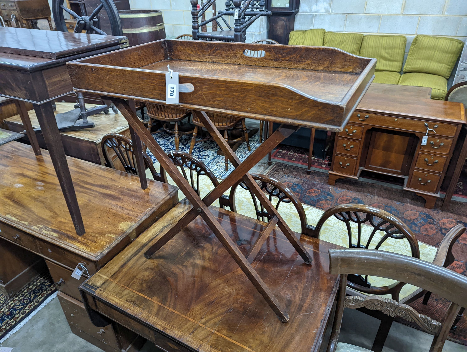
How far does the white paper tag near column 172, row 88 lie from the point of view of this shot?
Around 42.2 inches.

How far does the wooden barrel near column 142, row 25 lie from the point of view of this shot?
Around 118.6 inches.

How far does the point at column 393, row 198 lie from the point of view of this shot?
Around 92.9 inches.

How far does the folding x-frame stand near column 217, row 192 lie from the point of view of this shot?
Around 49.1 inches.

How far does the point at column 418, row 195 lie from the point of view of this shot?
Around 89.7 inches.

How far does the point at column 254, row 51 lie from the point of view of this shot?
Around 51.6 inches.

